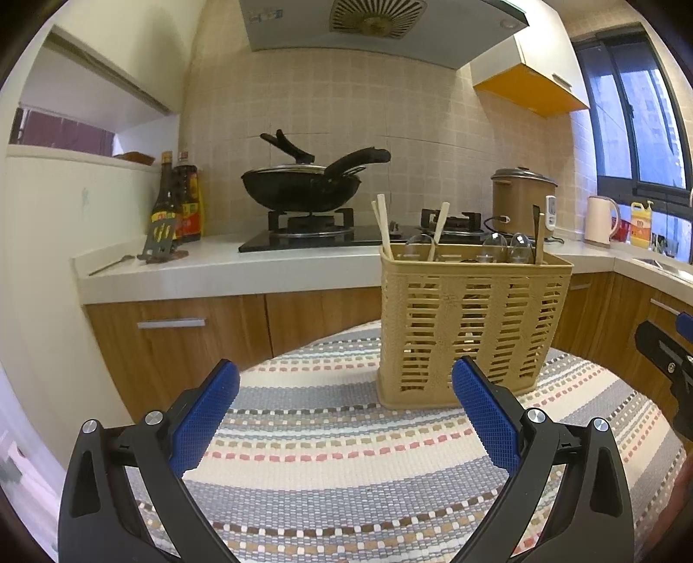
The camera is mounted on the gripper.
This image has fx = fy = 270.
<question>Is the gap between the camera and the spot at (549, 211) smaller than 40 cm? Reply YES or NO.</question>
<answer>NO</answer>
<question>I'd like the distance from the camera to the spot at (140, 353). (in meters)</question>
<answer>0.39 m</answer>
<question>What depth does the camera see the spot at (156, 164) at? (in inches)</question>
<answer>29 in</answer>
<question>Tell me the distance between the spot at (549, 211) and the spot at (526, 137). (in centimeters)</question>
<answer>62 cm</answer>
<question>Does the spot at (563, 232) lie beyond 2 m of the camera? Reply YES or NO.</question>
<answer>NO</answer>
